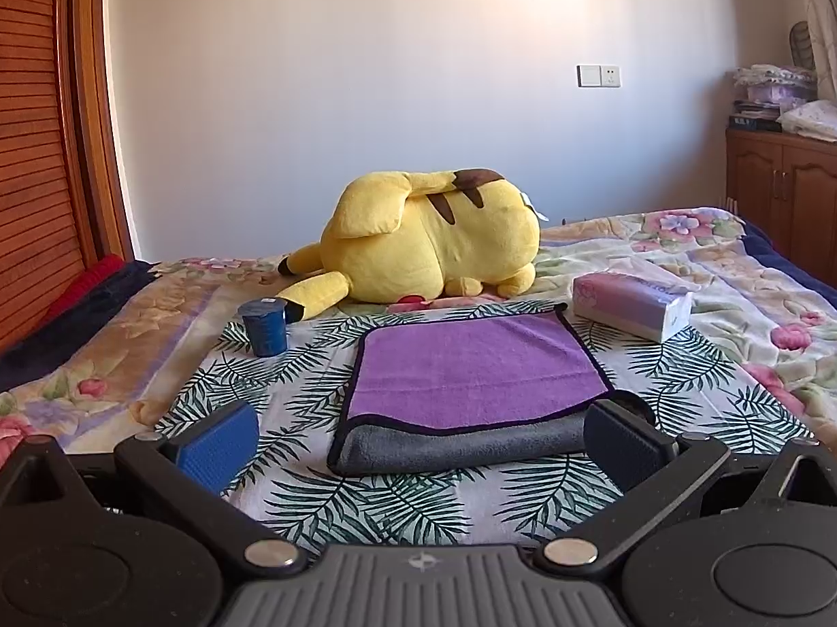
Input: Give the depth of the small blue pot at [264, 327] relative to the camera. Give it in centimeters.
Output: Roughly 64.8 cm
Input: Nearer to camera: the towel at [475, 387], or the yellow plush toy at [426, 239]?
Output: The towel
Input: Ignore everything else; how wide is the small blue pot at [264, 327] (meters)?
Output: Roughly 0.057 m
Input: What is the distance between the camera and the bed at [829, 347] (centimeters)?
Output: Roughly 55.1 cm
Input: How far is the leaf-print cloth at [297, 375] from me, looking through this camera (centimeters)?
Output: Roughly 61.4 cm
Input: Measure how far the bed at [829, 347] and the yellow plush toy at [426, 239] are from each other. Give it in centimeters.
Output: Roughly 67.6 cm
